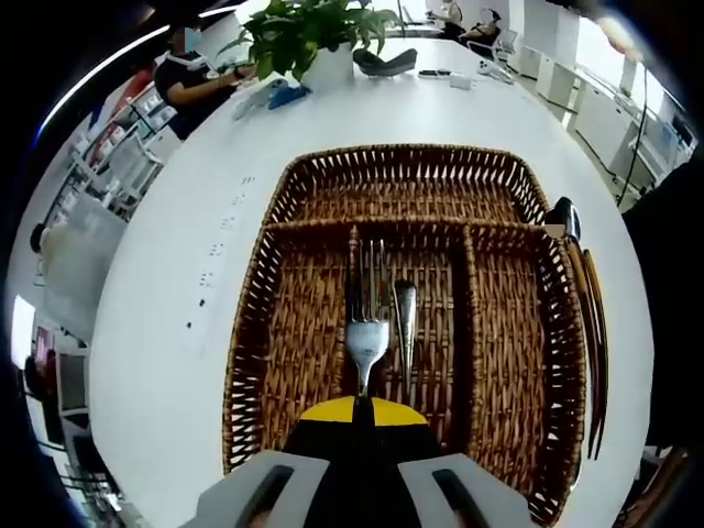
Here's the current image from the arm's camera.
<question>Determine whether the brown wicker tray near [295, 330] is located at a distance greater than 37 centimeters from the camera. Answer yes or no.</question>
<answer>No.</answer>
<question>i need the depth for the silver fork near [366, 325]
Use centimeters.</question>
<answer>12.7 centimeters.</answer>
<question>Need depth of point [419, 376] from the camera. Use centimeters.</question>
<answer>15.9 centimeters.</answer>
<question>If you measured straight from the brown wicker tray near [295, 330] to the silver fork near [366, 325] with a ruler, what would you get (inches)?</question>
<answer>3.4 inches.</answer>
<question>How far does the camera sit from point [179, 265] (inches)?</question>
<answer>10.4 inches.</answer>
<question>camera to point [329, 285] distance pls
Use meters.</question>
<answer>0.198 meters.</answer>
